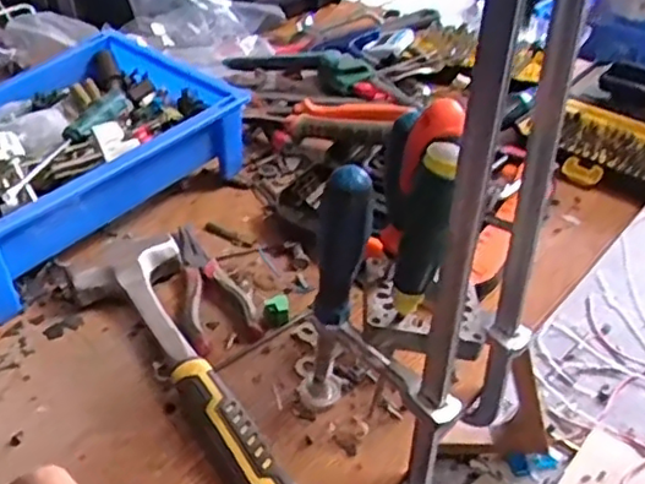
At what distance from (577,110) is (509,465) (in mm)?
673

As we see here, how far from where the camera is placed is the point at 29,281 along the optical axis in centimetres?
60.9

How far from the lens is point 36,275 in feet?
2.014

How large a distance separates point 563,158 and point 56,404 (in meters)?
0.513

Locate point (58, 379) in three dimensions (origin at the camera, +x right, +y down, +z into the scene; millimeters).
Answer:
(-195, 101, 532)

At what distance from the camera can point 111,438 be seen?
49.2 centimetres

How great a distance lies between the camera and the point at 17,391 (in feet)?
1.718

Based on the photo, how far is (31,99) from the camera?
2.291ft

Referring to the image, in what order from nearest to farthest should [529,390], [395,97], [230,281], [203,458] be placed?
[203,458] → [230,281] → [395,97] → [529,390]

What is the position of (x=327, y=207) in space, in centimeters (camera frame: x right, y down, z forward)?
(0.3, -2.0, 43.4)

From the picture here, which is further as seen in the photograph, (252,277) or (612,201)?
(612,201)

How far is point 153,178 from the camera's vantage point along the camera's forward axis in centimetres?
66.8

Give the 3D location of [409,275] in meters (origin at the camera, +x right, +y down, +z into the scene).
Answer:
(0.050, 0.019, 0.426)

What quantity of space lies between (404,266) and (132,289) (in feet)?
0.823

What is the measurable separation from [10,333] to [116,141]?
0.182m

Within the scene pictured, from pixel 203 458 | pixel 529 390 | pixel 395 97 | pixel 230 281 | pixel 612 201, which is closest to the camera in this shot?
pixel 203 458

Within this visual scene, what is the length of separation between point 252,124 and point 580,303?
973mm

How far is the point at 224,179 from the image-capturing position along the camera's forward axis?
722mm

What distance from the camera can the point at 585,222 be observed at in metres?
0.664

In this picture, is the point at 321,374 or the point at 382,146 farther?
the point at 382,146

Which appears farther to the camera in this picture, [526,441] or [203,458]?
[526,441]

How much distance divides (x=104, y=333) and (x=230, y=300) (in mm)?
102

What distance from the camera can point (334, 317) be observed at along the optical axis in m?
0.470
